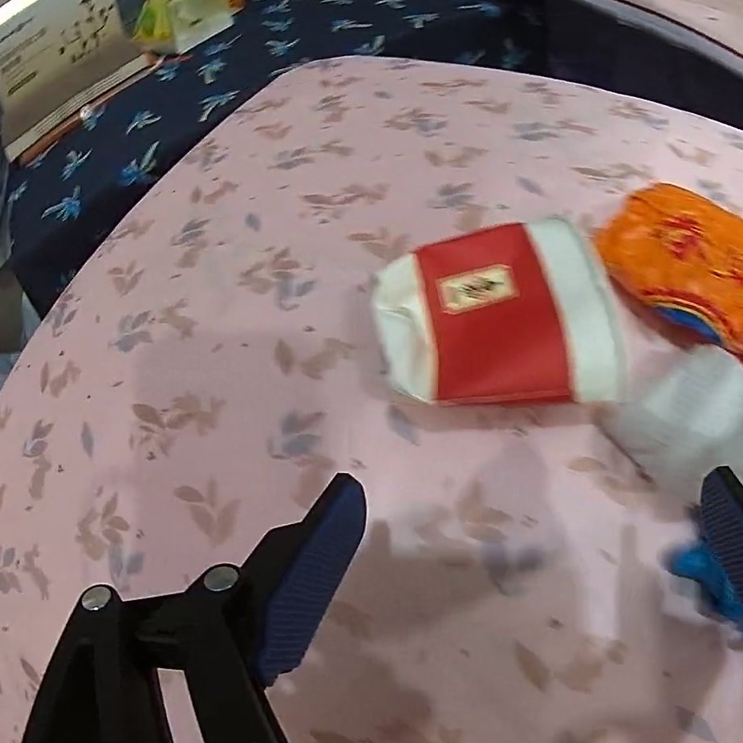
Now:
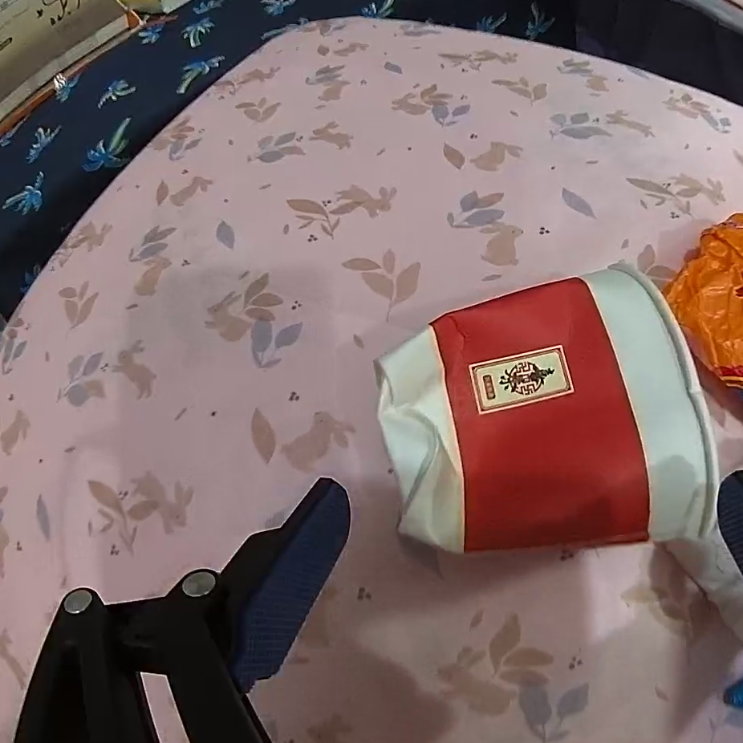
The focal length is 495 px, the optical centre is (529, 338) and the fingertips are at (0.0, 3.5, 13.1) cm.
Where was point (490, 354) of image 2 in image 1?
[454, 272]
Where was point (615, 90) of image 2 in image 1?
[566, 102]
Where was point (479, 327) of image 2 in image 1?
[446, 255]
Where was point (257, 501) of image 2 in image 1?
[278, 404]
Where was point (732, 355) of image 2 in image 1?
[649, 279]
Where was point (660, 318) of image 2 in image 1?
[578, 243]
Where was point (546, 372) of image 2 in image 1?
[496, 284]
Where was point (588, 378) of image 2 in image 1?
[527, 287]
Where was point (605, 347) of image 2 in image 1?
[538, 267]
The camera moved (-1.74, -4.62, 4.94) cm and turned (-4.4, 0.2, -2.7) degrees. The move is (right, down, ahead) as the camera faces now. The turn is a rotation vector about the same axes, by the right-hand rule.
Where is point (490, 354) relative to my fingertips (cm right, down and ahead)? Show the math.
Same point in image 1: (454, 272)
Lens distortion: small
Without the rotation = (454, 272) rotated by (4.4, -0.2, 2.7) degrees = (455, 229)
Parallax in y = 229 - 354 = -125 px
Pixels from centre = 229 - 338 = -109 px
Depth = (focal length × move down - pixels from centre × move ahead) / parallax = (495 × (-4.62) - (-109) × 4.94) / (-125) = (-2286.9 - (-538.46)) / (-125) = -1748.44 / (-125) = 14.0 cm
Right of the camera = (x - centre x) × depth / focal length = (490 - 529) × 14.0 / 495 = -1.1 cm
Down from the camera = (y - centre y) × depth / focal length = (354 - 338) × 14.0 / 495 = 0.5 cm
Offset = (right, down, depth) - fingertips = (-1.1, 0.5, 14.0) - (0.0, 3.5, 13.1) = (-1.1, -3.0, 0.9) cm
Would the fingertips close on that exact spot? no
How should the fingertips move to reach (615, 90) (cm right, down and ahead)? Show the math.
Same point in image 1: (566, 102)
Lens distortion: too large to triangulate
Depth by eye ≈ 27.7 cm
Right of the camera ≈ 5.4 cm
Down from the camera ≈ -15.4 cm
Offset = (right, down, depth) - fingertips = (5.4, -15.4, 27.7) - (0.0, 3.5, 13.1) = (5.4, -18.9, 14.6) cm
Would the fingertips close on that exact spot? no
